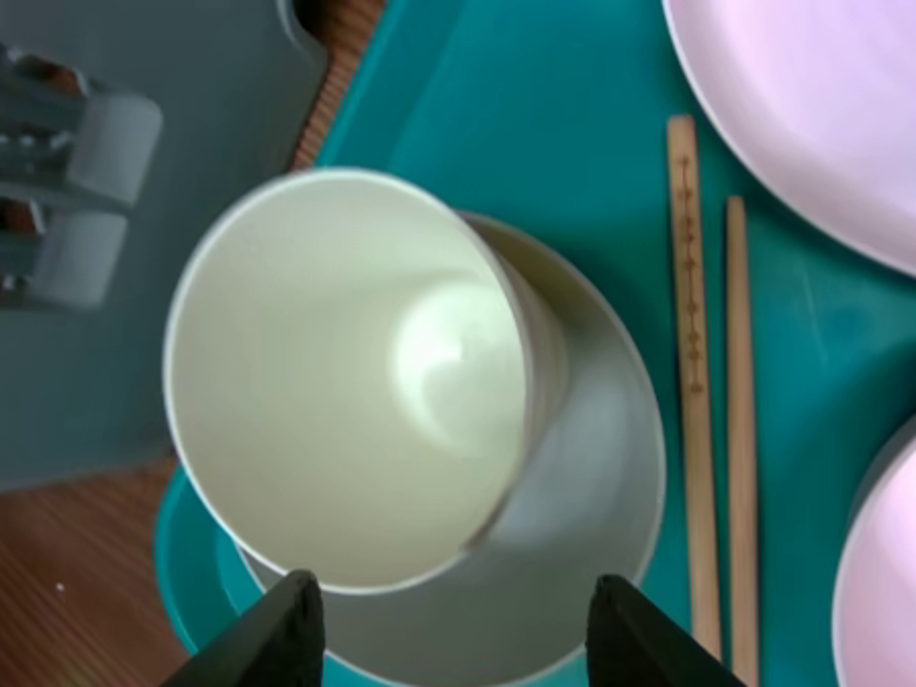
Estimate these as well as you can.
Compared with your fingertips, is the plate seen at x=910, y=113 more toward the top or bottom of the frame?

Top.

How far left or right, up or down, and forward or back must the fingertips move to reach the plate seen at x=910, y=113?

108 millimeters to the right, then 61 millimeters up, then 96 millimeters forward.

